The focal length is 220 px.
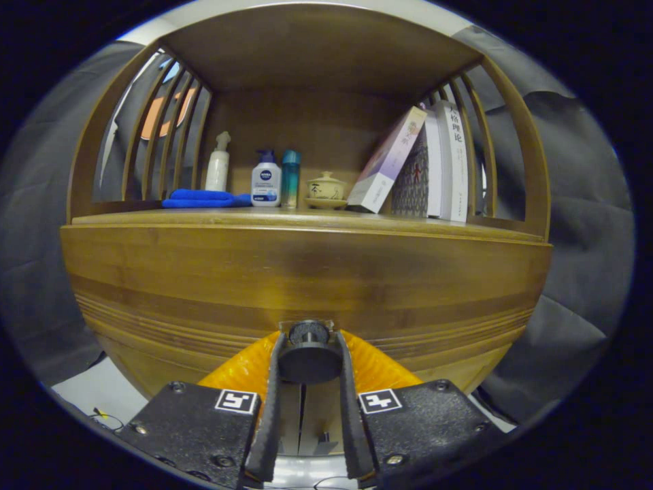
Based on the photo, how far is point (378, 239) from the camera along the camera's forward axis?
0.439 ft

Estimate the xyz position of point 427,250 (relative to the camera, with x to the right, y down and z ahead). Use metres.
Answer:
(0.069, 0.004, 0.138)

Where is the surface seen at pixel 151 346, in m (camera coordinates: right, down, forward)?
(-0.158, 0.107, 0.127)

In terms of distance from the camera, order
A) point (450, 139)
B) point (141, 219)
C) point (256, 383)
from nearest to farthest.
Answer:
point (256, 383) < point (141, 219) < point (450, 139)

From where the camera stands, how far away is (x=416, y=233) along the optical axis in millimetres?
137

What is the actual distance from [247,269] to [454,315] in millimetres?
167

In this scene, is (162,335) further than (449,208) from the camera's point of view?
No

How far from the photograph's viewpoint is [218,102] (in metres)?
0.383

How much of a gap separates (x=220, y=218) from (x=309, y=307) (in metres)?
0.087

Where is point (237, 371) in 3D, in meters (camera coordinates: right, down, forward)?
(-0.043, 0.072, 0.084)

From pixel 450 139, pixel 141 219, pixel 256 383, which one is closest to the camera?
pixel 256 383

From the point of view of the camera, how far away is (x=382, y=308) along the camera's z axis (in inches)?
5.67

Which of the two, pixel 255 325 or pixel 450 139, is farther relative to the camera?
pixel 450 139

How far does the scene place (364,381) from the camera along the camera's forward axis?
0.081m

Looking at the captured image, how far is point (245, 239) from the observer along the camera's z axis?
0.126m

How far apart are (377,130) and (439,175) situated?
236mm

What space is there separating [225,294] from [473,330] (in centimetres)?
22.1

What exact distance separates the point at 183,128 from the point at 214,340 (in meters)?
0.429

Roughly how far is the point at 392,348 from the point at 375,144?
48.4cm

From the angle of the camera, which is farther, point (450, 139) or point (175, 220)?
point (450, 139)

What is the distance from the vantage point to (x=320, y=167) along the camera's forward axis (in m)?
0.457

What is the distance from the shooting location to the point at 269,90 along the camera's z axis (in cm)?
39.8

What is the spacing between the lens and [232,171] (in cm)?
43.3
